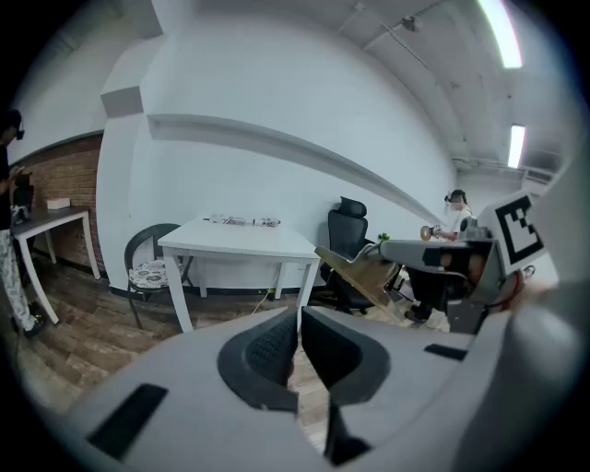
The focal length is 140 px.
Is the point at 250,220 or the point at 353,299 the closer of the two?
the point at 353,299

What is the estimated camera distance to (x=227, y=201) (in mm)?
1031

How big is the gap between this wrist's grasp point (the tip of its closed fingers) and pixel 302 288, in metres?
0.775

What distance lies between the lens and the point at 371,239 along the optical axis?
1724 mm

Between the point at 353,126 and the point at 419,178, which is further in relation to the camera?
the point at 419,178

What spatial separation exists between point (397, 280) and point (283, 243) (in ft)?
6.914

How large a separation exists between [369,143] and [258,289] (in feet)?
6.113

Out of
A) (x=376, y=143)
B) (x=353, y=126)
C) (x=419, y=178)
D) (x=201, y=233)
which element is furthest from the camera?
(x=419, y=178)

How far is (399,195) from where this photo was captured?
1.711m

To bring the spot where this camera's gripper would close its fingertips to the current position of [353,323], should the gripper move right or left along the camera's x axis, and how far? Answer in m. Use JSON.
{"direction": "right", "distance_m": 0.027}

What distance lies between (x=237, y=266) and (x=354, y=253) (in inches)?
45.74

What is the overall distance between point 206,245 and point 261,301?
0.980 metres

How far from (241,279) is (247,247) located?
806 mm

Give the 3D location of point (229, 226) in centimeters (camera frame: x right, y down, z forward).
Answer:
(-45.2, -6.6, 88.5)

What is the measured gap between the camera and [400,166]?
4.535ft

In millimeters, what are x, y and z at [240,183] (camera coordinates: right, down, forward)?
(-445, -417, 1027)

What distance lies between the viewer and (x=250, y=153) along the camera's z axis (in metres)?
0.981

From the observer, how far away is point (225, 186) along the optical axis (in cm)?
99.3

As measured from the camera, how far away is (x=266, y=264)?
1295mm

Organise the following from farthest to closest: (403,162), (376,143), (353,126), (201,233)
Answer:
(403,162) > (376,143) > (353,126) > (201,233)

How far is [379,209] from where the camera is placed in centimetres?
163.2

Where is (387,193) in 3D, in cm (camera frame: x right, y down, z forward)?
(121.6, -57.2, 161.2)

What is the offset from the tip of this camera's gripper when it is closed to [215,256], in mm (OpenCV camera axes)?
(-362, 37, 447)

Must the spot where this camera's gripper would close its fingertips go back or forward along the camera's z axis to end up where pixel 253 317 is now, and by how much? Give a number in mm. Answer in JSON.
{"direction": "back", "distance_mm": 26}

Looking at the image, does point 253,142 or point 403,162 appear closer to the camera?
point 253,142

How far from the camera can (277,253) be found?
25.13 inches

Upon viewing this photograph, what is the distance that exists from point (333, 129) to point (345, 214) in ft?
2.528
